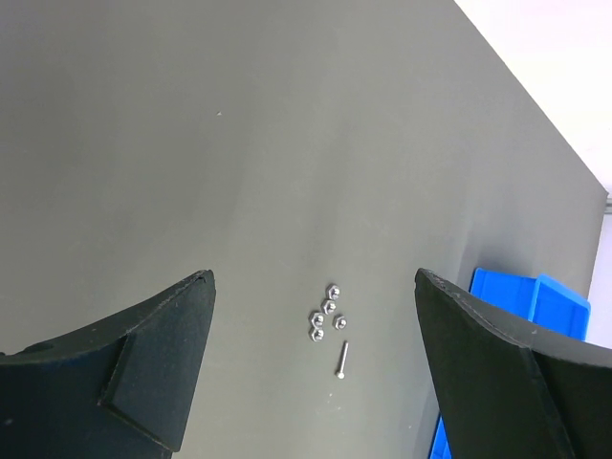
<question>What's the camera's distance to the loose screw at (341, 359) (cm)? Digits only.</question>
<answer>37.9</answer>
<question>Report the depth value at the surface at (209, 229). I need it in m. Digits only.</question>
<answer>0.288</answer>
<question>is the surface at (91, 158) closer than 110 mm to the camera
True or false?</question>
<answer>false</answer>
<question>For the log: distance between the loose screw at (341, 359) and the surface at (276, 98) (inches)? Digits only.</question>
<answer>10.1</answer>
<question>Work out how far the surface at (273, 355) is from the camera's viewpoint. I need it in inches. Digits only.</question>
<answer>13.0</answer>
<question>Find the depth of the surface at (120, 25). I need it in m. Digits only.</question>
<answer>0.242</answer>
